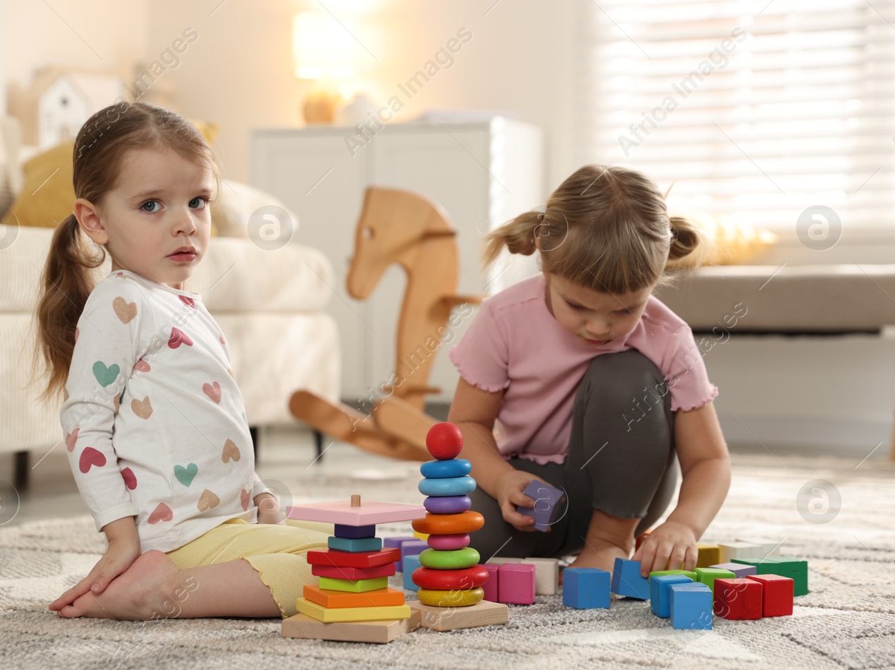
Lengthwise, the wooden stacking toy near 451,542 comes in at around 0.2 meters.
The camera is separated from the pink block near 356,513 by 1.8 meters.
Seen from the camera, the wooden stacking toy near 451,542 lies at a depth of 1.9 meters.
